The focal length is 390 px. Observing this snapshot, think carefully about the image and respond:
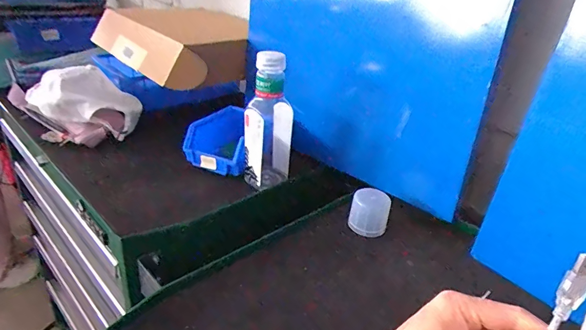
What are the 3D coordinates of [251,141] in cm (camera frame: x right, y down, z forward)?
(-6.0, -3.4, 57.4)

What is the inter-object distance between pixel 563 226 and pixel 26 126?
0.946 meters

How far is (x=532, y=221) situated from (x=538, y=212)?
13 millimetres

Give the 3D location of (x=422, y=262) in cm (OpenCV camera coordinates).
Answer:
(19.3, 14.4, 58.6)

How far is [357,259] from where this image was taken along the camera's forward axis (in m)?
0.581

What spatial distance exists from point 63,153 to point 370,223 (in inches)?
24.40

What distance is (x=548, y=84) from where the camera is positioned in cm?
42.3

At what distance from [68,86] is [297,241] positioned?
51.5cm

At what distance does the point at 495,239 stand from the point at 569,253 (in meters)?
0.081

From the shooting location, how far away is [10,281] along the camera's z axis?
1681 millimetres

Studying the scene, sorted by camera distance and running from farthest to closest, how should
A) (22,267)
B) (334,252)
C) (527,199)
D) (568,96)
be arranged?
1. (22,267)
2. (334,252)
3. (527,199)
4. (568,96)

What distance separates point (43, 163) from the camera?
70.4cm

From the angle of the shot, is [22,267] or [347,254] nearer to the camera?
[347,254]

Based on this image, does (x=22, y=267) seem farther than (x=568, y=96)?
Yes

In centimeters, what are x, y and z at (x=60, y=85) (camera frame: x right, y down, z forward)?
(-43.2, -14.7, 73.1)

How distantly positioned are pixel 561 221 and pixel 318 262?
30.8 cm

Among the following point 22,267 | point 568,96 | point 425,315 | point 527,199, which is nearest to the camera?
point 425,315

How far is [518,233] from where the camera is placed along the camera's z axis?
0.483m

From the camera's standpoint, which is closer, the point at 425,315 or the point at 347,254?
the point at 425,315

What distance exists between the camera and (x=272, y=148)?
0.639m

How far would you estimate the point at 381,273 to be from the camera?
0.587 m

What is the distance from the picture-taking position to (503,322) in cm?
27.2

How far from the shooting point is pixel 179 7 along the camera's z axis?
1.324 meters
